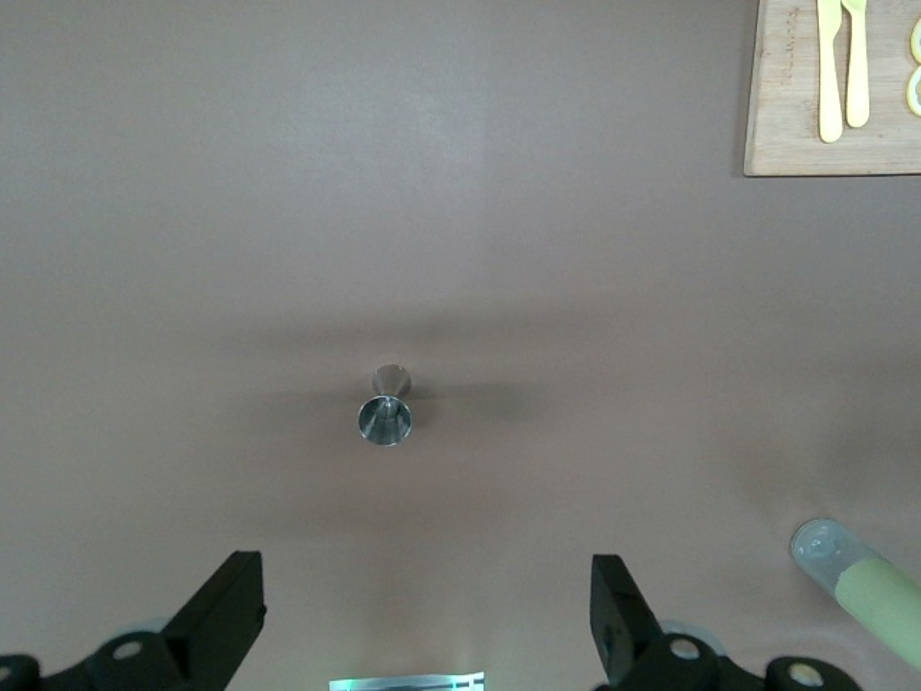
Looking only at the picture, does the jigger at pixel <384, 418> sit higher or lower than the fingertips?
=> higher
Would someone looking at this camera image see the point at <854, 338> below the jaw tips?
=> no
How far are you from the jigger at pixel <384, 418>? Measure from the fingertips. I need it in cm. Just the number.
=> 34.0
